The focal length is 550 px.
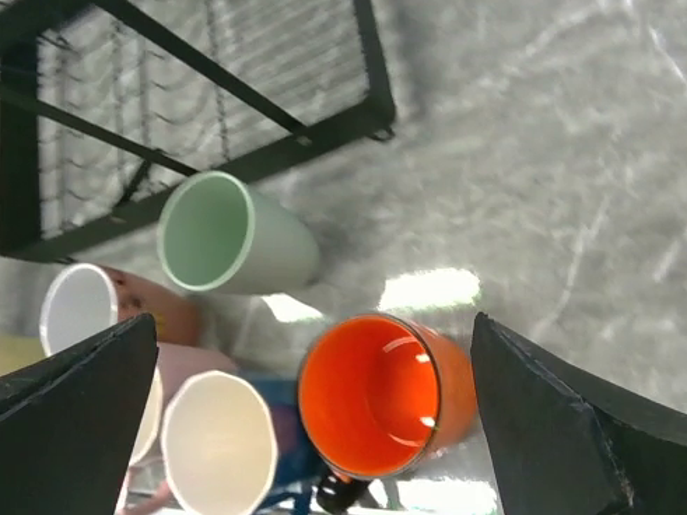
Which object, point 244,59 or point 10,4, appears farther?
point 244,59

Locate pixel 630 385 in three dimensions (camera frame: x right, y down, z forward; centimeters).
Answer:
(16.5, 7.4, 31.8)

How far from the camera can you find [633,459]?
0.227 feet

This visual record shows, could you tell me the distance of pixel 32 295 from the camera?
1.948 ft

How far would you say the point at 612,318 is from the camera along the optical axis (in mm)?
328

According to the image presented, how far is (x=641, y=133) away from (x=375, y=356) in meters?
0.215

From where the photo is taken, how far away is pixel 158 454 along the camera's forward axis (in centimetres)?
35.6

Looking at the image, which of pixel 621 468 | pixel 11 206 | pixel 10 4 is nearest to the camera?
pixel 621 468

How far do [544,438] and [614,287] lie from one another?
265 mm

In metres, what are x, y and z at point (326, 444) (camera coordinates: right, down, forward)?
(-0.010, 0.105, 0.308)

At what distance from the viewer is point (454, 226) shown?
1.259 feet

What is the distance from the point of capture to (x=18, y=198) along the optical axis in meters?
0.558

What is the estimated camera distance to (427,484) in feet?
1.181

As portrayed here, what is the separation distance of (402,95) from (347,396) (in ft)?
0.748

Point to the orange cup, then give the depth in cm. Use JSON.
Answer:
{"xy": [382, 396], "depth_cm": 36.8}

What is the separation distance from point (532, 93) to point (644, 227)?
0.116 meters

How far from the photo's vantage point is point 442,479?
356 mm
